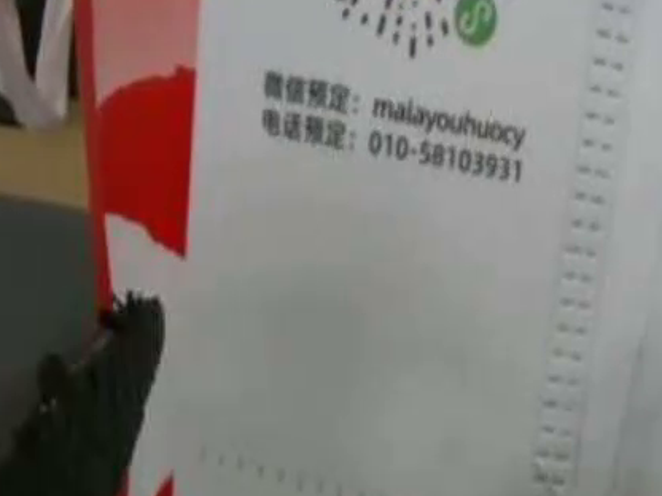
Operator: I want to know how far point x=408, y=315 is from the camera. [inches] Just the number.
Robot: 6.9
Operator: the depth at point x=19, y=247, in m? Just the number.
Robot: 0.534
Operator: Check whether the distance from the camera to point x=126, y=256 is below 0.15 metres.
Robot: nope
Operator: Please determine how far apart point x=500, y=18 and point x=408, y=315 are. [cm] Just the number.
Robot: 5.3
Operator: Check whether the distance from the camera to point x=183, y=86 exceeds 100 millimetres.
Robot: yep
